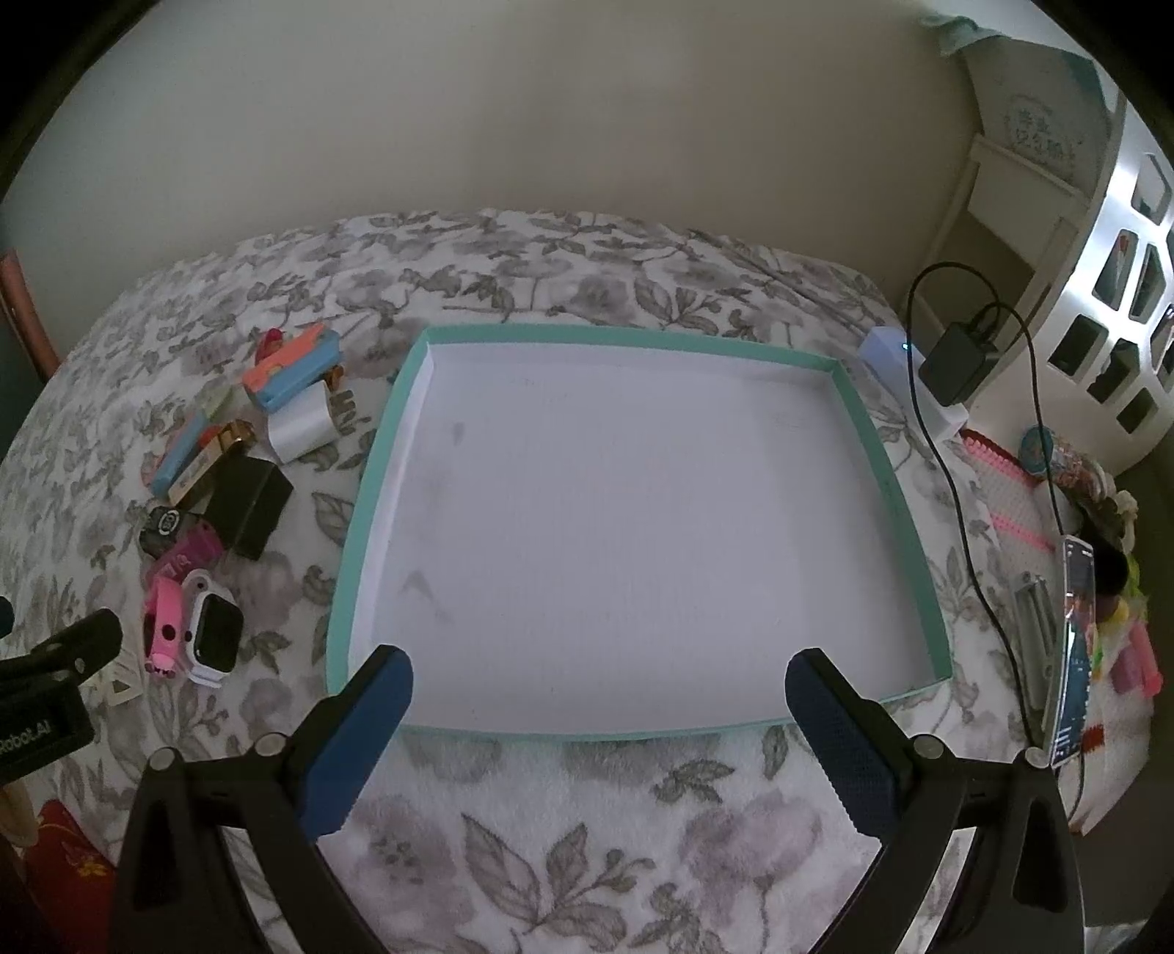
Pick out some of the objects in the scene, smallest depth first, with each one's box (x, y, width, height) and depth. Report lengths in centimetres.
- black box: [203, 455, 90, 105]; 19.1 cm
- white tray: [327, 325, 623, 413]; 22.5 cm
- white power adapter: [858, 325, 111, 118]; 31.8 cm

